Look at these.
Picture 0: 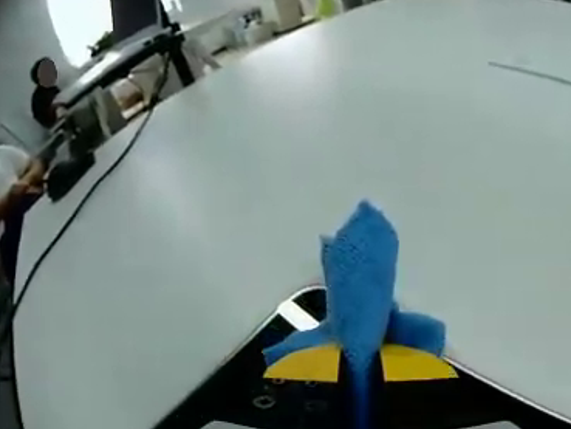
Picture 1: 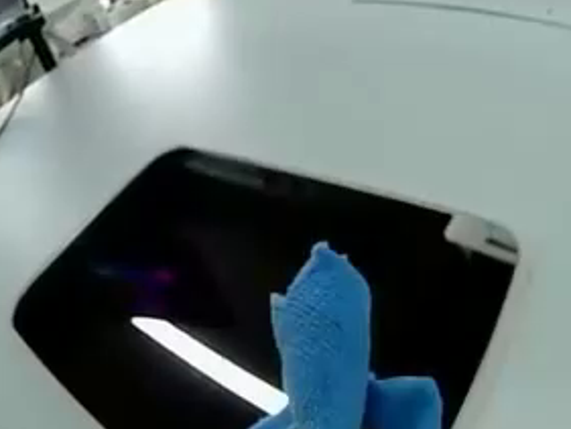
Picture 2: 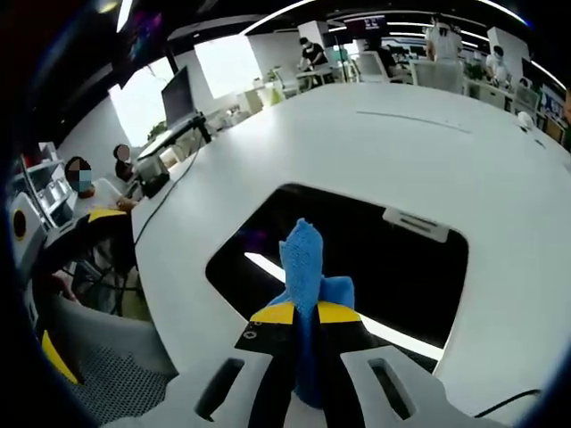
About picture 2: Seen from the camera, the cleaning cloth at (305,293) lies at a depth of 10 cm.
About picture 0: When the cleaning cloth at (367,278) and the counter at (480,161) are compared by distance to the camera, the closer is the cleaning cloth.
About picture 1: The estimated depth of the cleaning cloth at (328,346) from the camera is 11 cm.
